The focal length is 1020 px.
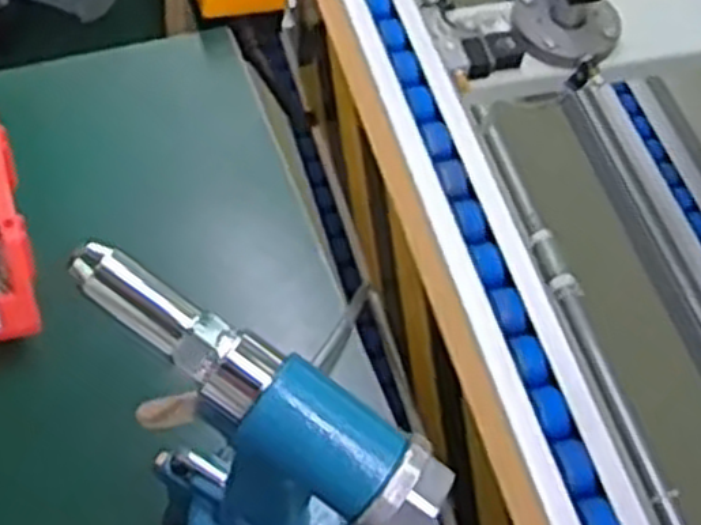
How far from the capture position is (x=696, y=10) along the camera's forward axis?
3.706ft

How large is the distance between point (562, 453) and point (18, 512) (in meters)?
0.343

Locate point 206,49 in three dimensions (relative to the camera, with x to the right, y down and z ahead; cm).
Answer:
(-12.0, -17.8, 84.0)

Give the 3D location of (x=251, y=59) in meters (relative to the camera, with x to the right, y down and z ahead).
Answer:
(-0.084, -0.173, 0.857)

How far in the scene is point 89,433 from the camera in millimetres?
630

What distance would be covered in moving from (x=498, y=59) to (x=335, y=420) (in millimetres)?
678

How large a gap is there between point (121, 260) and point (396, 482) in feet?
0.433

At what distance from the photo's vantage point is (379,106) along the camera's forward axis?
32.96 inches

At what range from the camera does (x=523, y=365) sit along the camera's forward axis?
70.4cm

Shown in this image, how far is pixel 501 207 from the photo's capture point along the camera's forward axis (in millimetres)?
1444

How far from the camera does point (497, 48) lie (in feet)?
3.261

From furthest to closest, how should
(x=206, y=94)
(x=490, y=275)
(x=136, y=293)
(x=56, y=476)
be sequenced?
(x=206, y=94) → (x=490, y=275) → (x=56, y=476) → (x=136, y=293)

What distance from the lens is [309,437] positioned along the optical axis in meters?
0.377

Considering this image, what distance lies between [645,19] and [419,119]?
43.2cm

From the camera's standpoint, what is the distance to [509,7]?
105.3 centimetres

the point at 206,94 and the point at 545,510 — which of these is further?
the point at 206,94

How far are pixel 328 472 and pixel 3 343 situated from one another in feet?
1.143

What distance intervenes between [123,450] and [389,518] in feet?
0.961

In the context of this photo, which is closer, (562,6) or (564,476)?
(564,476)

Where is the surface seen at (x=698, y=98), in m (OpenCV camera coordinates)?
(0.511, -0.241, 1.512)

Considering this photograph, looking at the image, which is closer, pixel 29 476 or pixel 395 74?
pixel 29 476

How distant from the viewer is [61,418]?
0.638 metres

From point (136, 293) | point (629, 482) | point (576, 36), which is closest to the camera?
point (136, 293)
